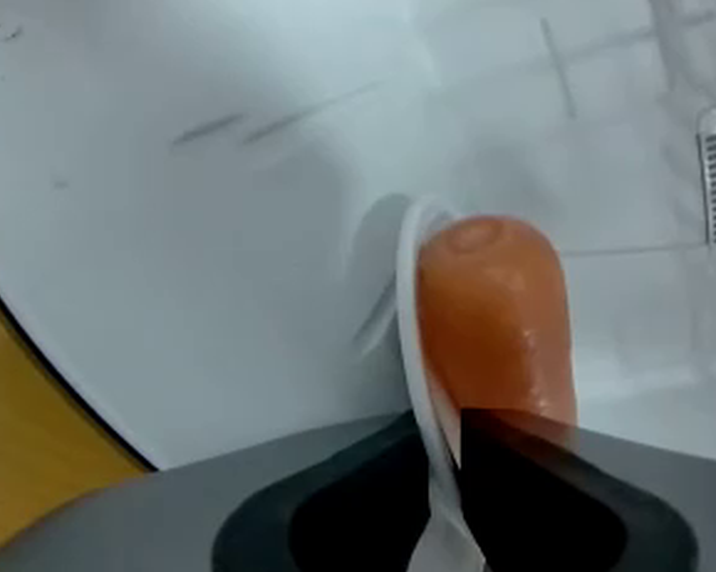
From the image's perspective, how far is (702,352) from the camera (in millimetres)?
214

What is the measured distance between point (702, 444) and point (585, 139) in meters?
0.242

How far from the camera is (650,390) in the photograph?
0.823 ft

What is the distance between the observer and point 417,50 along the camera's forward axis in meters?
0.166

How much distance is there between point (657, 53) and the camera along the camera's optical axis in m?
0.124

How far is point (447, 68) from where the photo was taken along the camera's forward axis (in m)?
0.171

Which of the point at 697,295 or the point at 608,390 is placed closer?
the point at 697,295

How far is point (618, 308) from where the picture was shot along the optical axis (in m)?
0.220

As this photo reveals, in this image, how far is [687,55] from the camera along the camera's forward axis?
11.7 centimetres

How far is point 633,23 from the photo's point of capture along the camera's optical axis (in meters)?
0.121

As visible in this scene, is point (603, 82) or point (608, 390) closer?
point (603, 82)

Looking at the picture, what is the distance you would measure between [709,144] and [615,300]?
12.1 cm

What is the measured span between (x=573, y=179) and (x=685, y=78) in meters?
0.084

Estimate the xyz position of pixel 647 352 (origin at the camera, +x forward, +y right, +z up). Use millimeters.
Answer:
(233, 217, -59)

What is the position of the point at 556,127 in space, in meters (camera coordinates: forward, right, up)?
(0.168, 0.104, 0.084)

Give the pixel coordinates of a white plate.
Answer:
(437, 461)

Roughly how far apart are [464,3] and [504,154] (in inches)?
3.34

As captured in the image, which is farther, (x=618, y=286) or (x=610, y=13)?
(x=618, y=286)
